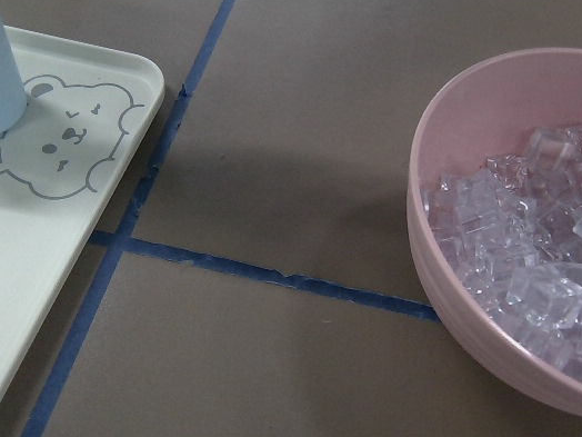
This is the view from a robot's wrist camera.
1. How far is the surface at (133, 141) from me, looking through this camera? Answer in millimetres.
roughly 341 mm
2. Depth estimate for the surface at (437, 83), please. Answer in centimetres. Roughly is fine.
roughly 40 cm
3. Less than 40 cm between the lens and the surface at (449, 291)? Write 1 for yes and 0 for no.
1
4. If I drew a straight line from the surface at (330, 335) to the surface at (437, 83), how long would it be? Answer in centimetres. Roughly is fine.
roughly 22 cm
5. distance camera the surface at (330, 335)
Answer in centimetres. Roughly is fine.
roughly 29 cm
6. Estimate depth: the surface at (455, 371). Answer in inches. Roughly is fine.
roughly 11 in
